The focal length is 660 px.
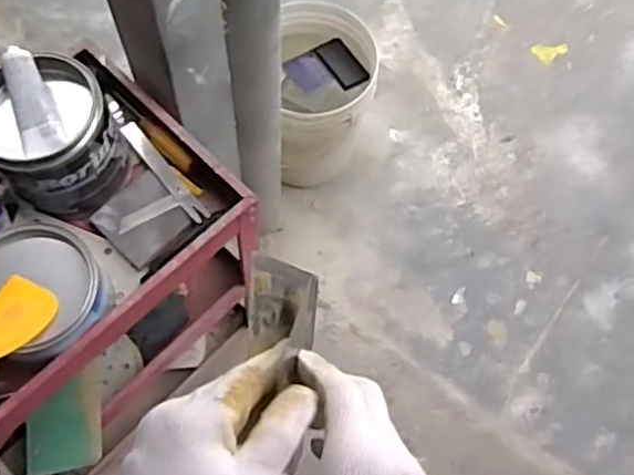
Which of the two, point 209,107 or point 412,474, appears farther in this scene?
point 209,107

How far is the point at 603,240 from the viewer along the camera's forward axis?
64.58 inches

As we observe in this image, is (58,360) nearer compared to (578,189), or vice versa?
(58,360)

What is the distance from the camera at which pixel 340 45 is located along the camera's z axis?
150.1 centimetres

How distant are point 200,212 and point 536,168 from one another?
1115mm

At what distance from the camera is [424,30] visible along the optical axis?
1.88 metres

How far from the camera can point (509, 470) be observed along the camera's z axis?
141.1 centimetres

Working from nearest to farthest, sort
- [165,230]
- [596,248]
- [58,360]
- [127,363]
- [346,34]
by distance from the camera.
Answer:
[58,360]
[165,230]
[127,363]
[346,34]
[596,248]

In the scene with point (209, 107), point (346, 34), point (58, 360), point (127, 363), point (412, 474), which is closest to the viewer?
point (412, 474)

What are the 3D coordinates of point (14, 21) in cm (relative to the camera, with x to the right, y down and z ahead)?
(-83.8, -59.8, 183.4)

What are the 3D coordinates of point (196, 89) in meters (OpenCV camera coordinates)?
(-0.164, -0.202, 0.901)

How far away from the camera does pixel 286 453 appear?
36.7 cm

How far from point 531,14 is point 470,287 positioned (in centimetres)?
85.5

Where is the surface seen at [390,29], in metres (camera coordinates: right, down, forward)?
(0.208, -0.593, 1.883)

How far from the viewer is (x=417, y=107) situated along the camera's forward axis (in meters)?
1.78

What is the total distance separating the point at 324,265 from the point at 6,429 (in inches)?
36.90

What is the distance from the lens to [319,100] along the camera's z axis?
1.47 m

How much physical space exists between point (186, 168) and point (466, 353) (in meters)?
0.90

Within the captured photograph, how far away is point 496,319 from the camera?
61.31 inches

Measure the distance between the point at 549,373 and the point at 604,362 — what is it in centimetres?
13.8

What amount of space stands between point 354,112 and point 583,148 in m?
0.71

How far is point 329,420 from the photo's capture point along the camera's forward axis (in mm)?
393

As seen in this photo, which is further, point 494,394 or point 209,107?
point 494,394
